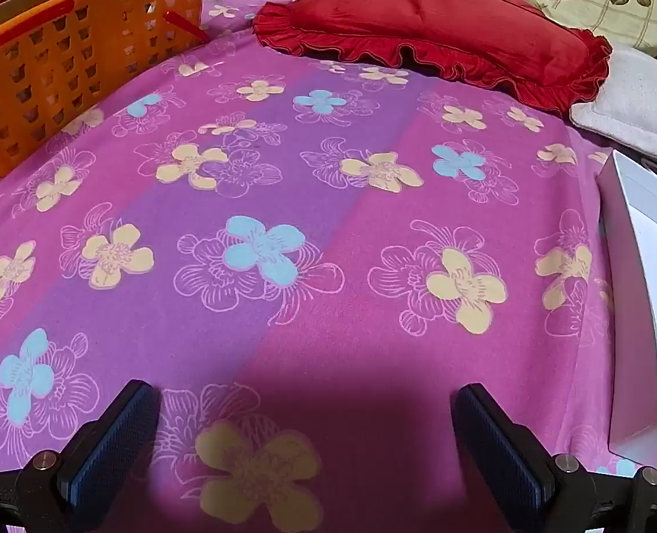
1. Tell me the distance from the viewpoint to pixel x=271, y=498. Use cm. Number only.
8.9
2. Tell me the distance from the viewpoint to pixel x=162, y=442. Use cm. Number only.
9.7
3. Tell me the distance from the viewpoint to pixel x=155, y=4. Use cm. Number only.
22.2
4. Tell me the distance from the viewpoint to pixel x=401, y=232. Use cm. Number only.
16.1
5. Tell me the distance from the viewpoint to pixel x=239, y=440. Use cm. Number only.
10.0
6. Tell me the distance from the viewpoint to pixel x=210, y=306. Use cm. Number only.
13.1
